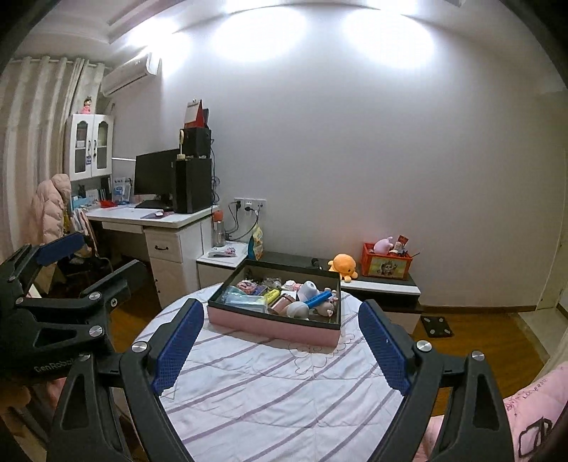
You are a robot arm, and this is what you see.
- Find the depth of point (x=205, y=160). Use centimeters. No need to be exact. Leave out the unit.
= 136
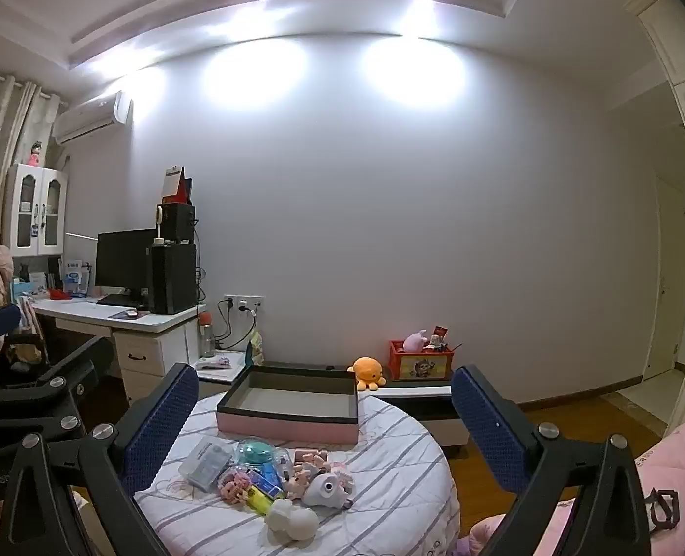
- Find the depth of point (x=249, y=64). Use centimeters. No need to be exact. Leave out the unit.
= 154
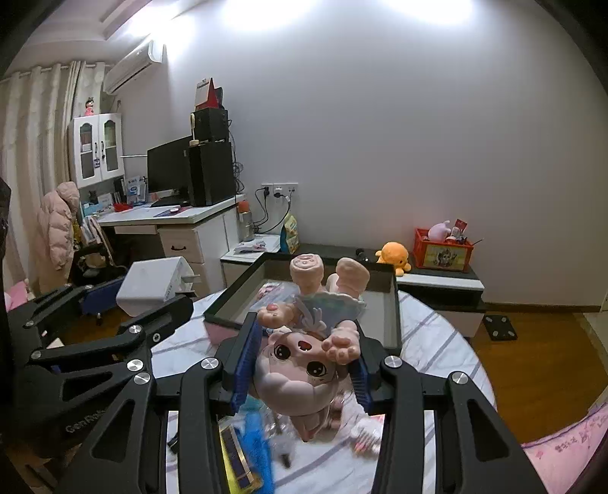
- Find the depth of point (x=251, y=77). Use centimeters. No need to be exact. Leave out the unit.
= 112
